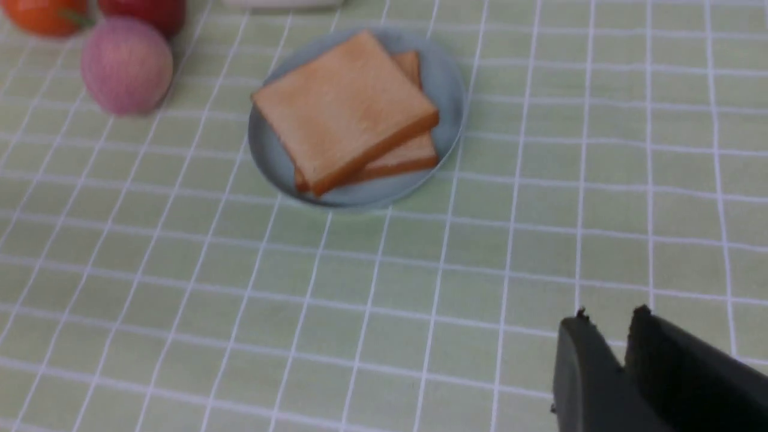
The toast near <345, 108> is roughly 117 millimetres across.
